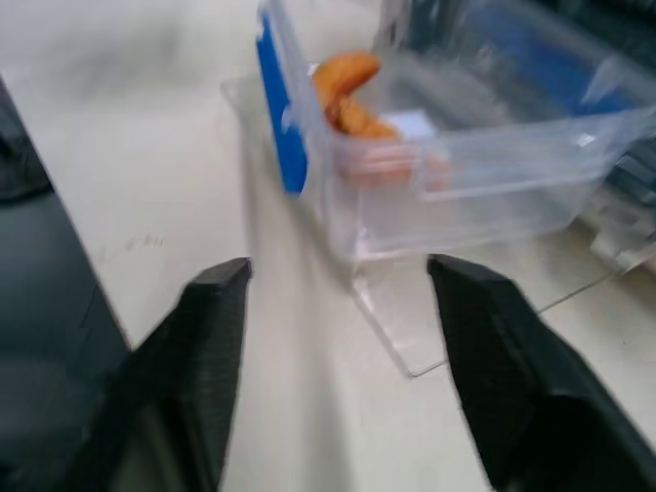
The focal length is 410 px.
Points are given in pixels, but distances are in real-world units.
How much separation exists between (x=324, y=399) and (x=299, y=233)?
9.8 cm

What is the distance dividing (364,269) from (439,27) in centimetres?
23.8

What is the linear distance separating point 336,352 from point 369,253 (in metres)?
0.06

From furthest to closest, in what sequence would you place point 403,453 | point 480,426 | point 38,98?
point 38,98 > point 403,453 > point 480,426

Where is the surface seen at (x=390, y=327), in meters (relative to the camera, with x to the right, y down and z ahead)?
(0.032, 0.039, 0.194)

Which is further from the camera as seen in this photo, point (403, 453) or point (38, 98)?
point (38, 98)

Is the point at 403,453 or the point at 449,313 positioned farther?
the point at 403,453

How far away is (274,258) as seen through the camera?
223mm

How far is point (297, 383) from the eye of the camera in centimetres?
17.6

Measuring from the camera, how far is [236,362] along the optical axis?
0.08m

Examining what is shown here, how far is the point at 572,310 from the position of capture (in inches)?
7.79

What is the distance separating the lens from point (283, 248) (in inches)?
8.97

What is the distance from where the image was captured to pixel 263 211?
24.9cm

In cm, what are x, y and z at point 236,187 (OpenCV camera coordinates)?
(-5.6, -3.8, 26.4)

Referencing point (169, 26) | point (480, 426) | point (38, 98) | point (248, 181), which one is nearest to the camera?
point (480, 426)

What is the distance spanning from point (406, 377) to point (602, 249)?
121mm

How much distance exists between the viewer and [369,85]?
34.3cm

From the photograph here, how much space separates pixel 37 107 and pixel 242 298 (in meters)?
0.34

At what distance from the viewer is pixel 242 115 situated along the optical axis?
321 mm

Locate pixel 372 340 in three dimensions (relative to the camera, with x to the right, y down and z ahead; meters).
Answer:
(0.023, 0.045, 0.189)

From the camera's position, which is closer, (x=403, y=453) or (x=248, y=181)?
(x=403, y=453)

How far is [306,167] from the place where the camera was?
8.08 inches

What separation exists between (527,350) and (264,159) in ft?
0.80
